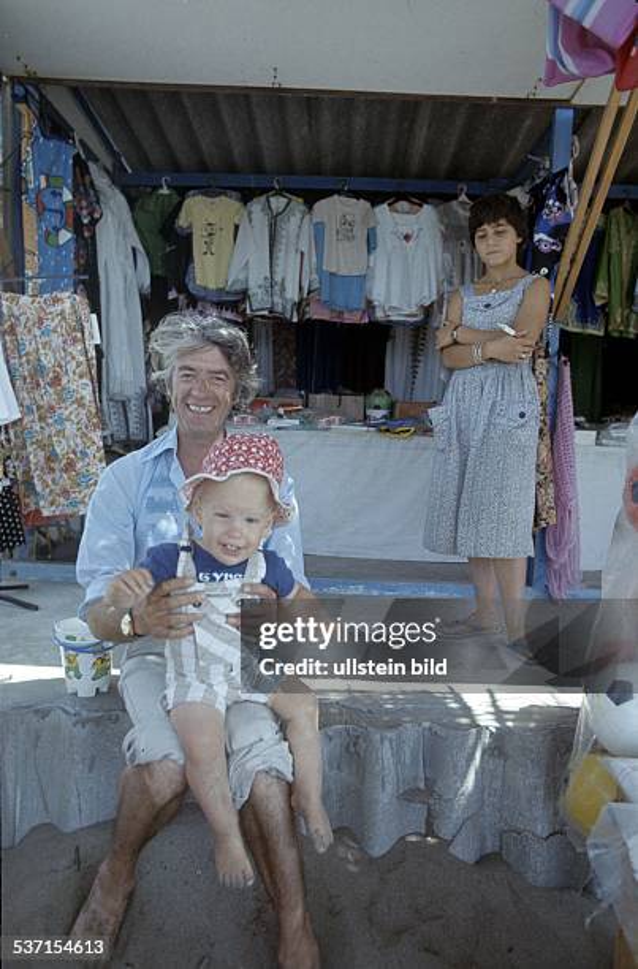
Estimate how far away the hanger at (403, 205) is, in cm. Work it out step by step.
Opposite edges: (387, 201), (423, 206)
Actual span ≈ 25.6 cm
Span in the image = √((423 - 387)² + (206 - 201)²) = 36 px
Focal length ≈ 710 px
Depth = focal length · actual span / span in the image = 710 · 25.6 / 36 = 504.9 cm
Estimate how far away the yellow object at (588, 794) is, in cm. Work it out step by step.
Opposite edges: (609, 769), (566, 817)
Actual span ≈ 15.8 cm
Span in the image = √((609 - 566)² + (817 - 769)²) = 64 px
Depth = focal length · actual span / span in the image = 710 · 15.8 / 64 = 175.3 cm
